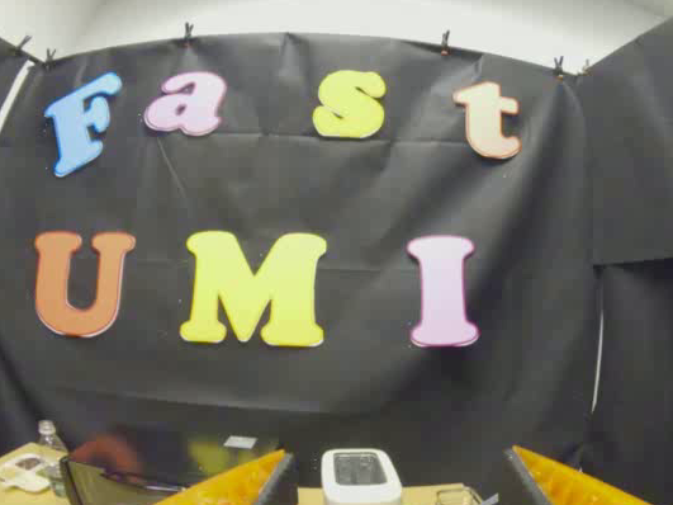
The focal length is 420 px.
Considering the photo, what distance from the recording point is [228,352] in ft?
3.22

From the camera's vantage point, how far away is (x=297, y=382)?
38.41 inches

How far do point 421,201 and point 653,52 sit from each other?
0.85 metres

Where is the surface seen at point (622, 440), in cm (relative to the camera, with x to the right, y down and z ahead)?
(73.5, 53.7, 75.5)

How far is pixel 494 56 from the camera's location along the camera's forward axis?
1175mm

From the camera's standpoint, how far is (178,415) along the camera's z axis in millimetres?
901

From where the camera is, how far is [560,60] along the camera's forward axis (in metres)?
1.18

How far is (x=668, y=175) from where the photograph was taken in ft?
2.36

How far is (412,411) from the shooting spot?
3.191ft

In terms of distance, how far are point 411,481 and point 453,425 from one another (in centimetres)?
21.5

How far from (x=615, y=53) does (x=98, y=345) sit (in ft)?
5.71

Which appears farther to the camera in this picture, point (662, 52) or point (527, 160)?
point (527, 160)

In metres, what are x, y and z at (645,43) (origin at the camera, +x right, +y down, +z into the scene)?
(0.810, -0.705, 0.741)

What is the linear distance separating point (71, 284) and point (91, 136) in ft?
1.63

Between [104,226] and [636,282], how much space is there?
140.9 centimetres

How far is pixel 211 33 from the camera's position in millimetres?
1148

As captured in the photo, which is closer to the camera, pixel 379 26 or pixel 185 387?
pixel 185 387

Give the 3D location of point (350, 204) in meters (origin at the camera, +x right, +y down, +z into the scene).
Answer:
(0.036, -0.145, 1.087)

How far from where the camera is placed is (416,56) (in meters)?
1.17

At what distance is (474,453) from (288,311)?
26.70 inches

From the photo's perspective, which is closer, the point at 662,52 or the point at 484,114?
the point at 662,52
